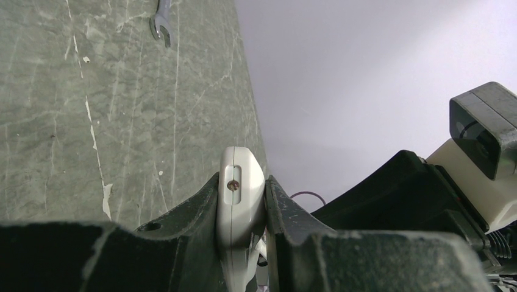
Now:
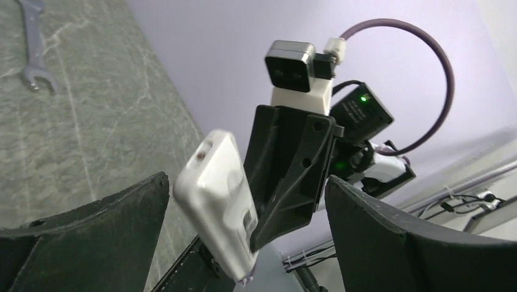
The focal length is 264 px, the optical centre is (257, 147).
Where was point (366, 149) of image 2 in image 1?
moved
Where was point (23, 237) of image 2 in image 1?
on the gripper
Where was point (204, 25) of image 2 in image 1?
[297, 27]
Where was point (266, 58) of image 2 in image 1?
moved
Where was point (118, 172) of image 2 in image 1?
[196, 140]
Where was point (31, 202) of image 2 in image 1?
[131, 141]
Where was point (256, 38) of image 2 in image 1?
[345, 54]
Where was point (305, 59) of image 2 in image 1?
moved
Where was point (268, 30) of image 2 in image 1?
[359, 51]
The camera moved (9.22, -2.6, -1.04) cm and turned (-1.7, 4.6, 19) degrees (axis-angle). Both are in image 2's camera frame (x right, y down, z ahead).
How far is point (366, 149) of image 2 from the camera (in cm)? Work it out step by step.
Same point in image 1: it moved, so can't triangulate
Depth ≈ 34.9 cm
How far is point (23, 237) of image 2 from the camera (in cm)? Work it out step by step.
Same point in image 1: it moves with the camera, so can't triangulate
Depth ≈ 5.7 cm
